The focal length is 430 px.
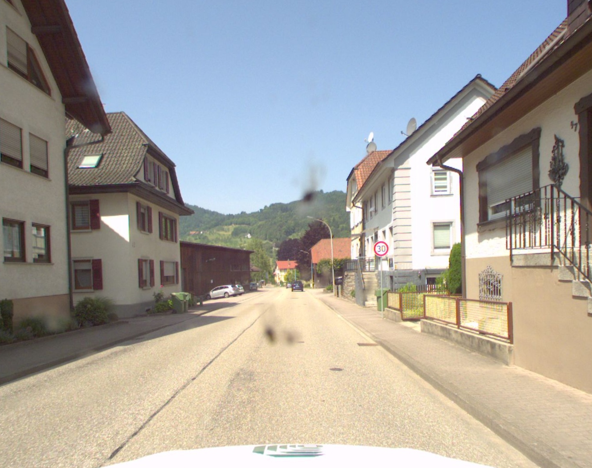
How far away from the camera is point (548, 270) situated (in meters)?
5.89

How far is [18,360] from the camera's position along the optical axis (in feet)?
27.9

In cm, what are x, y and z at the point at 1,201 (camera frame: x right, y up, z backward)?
(-841, 89, -1218)

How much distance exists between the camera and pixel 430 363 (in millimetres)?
7237

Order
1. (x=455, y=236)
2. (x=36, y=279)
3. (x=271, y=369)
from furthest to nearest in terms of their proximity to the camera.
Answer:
1. (x=455, y=236)
2. (x=36, y=279)
3. (x=271, y=369)

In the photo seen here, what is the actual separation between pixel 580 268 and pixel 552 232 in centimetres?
272

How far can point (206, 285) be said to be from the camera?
188ft

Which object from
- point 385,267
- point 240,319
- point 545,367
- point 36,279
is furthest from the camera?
point 385,267

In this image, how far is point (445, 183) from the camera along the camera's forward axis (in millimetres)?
20905

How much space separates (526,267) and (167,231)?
24391 mm

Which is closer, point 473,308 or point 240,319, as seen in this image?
point 473,308

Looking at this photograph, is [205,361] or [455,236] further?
[455,236]

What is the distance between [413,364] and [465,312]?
6.73 ft

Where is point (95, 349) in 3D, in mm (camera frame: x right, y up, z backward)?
(-5023, -2851, -10377)

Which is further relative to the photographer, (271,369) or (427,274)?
(427,274)

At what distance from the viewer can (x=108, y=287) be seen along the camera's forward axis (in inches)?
833

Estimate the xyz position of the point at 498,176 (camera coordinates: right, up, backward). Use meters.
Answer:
(4.59, 1.25, -10.19)

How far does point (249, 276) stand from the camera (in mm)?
76553

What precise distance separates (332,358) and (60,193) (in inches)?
474

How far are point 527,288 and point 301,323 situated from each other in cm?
1002

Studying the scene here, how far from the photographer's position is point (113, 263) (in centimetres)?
2127

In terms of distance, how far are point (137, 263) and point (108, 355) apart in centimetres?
1310

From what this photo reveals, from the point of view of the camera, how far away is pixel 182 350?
9.74m
